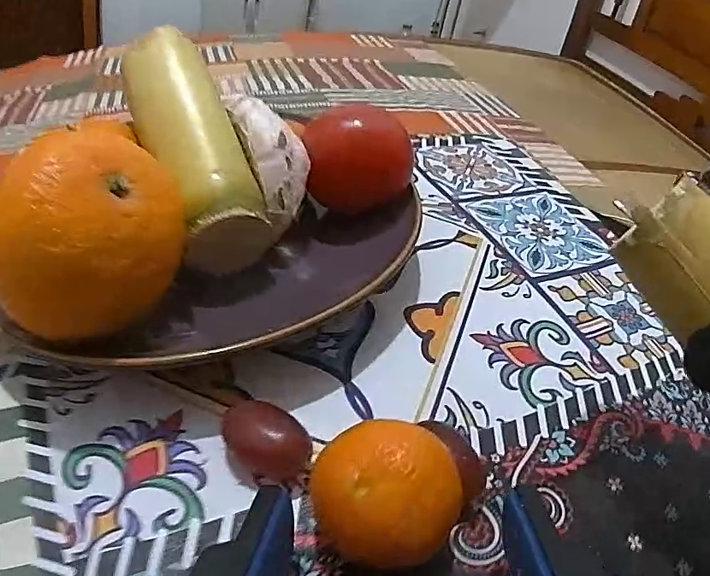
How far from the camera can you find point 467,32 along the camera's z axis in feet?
6.547

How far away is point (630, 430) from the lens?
0.171m

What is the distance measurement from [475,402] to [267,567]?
10.6cm

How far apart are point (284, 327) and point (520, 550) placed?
0.312ft

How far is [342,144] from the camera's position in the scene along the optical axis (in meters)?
0.207

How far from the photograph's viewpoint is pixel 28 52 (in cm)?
205.5

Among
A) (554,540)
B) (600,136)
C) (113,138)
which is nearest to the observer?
(554,540)

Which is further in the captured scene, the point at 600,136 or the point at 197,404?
the point at 600,136

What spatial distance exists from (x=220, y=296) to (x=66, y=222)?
0.239 ft

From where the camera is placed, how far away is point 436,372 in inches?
7.25

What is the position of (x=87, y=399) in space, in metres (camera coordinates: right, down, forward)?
(-0.091, 0.034, 0.159)

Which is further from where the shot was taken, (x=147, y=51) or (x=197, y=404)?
(x=147, y=51)

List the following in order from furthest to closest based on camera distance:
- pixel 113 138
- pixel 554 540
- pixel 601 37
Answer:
pixel 601 37, pixel 113 138, pixel 554 540

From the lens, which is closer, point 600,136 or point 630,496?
point 630,496

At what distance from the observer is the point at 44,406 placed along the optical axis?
0.155m

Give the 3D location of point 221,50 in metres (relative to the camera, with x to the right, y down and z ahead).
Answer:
(-0.303, -0.538, 1.074)

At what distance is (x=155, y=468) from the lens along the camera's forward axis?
0.143 meters

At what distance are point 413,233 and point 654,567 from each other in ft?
0.482

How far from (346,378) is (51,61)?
1.262 m

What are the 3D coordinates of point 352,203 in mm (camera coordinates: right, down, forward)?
(-2, -35, 218)

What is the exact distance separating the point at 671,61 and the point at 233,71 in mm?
1146

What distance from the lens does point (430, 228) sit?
258mm

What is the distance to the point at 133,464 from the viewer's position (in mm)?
143
